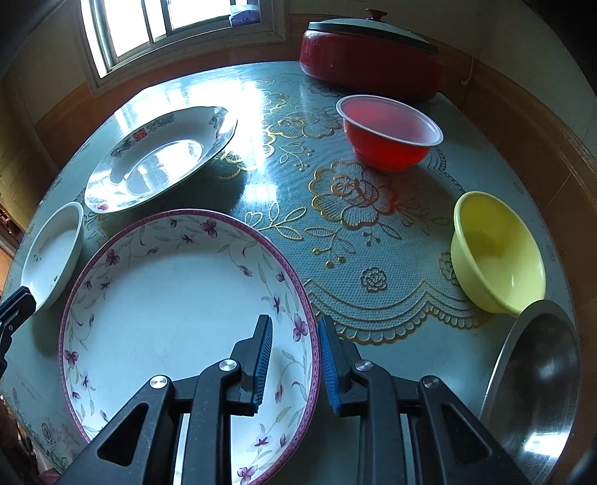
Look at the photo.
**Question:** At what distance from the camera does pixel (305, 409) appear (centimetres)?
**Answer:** Pixel (305, 409) sits about 9.6 cm away.

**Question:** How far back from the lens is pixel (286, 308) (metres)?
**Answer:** About 0.134 m.

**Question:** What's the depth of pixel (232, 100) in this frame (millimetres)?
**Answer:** That's 336 mm.

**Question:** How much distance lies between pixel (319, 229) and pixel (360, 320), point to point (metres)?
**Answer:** roughly 0.080 m

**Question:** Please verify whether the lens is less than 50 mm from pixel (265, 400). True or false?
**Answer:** False.

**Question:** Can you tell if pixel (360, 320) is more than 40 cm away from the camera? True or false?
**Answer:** False.

